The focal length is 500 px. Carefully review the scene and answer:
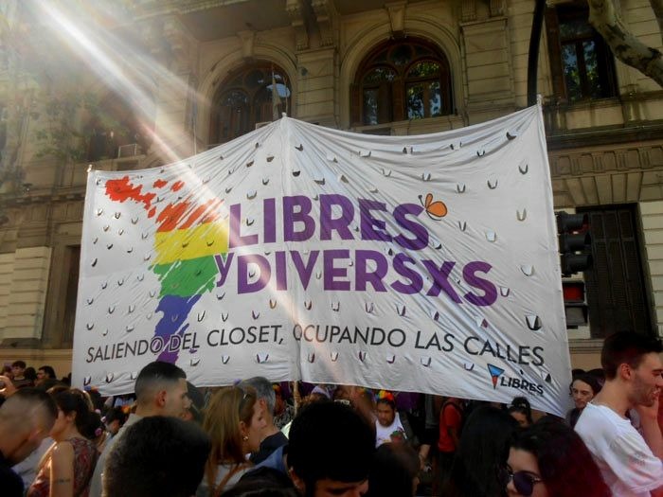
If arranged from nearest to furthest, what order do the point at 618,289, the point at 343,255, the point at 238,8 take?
the point at 343,255
the point at 618,289
the point at 238,8

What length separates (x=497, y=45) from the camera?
1173 centimetres

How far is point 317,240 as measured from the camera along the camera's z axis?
14.7 feet

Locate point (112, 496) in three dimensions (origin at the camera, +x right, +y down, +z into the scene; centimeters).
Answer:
(-74, 84, 169)

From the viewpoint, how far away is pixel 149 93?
48.3 feet

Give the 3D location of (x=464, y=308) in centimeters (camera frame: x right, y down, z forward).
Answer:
(106, 48, 398)

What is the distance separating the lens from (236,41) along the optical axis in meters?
14.1

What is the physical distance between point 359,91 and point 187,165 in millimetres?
8820

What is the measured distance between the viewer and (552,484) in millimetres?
1875

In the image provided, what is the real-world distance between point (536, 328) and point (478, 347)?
1.47 feet

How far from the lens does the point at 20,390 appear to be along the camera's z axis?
2949 millimetres

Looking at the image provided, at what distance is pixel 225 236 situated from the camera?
186 inches

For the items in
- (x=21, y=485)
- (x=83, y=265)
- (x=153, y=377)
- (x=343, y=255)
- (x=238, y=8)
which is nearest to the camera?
(x=21, y=485)

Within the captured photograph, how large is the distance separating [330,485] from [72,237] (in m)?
14.3

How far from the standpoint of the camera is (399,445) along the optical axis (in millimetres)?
2240

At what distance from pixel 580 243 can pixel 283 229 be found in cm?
323

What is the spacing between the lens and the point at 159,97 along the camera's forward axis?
14242 mm

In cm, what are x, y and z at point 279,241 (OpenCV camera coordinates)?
(-46, -6, 449)

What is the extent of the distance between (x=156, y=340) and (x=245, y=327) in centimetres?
87

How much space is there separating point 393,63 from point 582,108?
477 cm

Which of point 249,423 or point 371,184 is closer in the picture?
point 249,423

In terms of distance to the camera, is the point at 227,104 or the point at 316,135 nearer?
the point at 316,135

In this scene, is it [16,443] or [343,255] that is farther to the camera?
[343,255]
